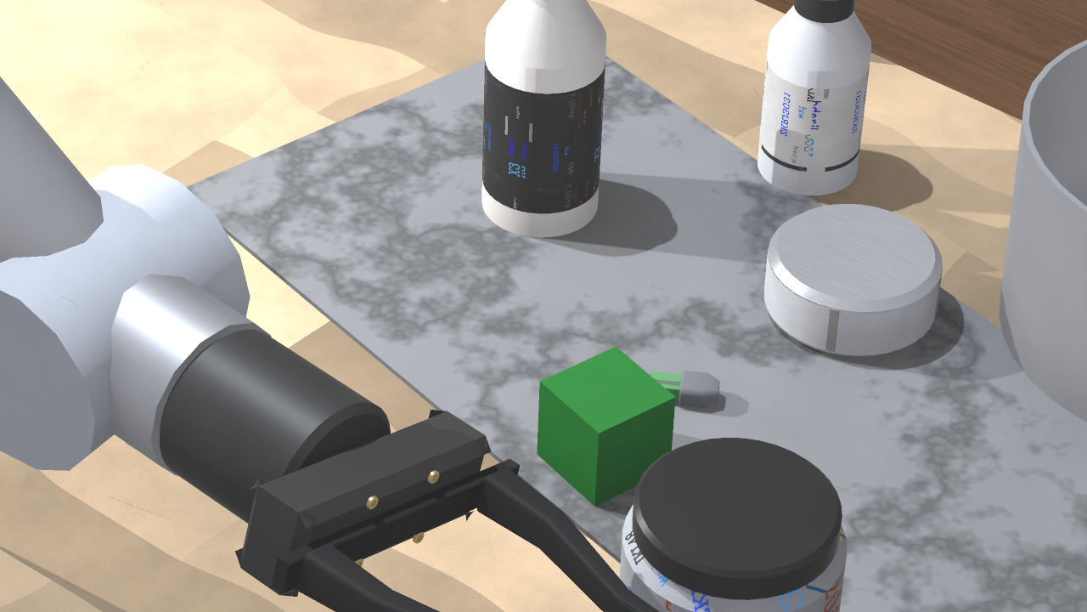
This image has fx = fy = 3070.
the block @ (604, 424) depth (from camera): 1.37 m.
the can @ (853, 280) depth (from camera): 1.48 m.
the plug @ (690, 388) depth (from camera): 1.45 m.
the spot at (723, 146) depth (from camera): 1.62 m.
the jar @ (734, 531) depth (from camera): 1.18 m.
